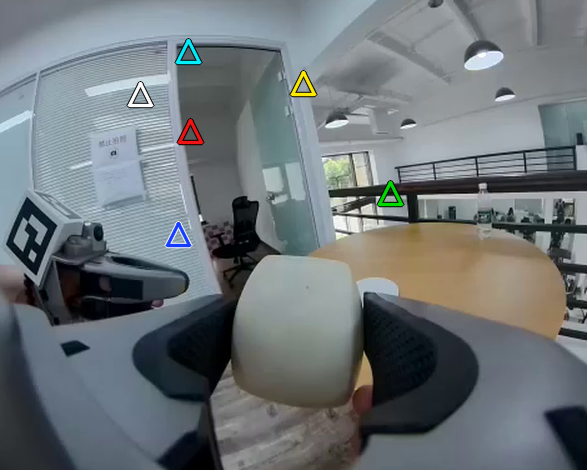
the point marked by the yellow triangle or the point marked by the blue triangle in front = The point marked by the blue triangle
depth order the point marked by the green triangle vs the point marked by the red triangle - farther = The point marked by the red triangle
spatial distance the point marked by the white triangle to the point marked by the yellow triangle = 1315 millimetres
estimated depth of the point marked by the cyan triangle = 948 millimetres
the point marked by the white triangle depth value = 828 millimetres
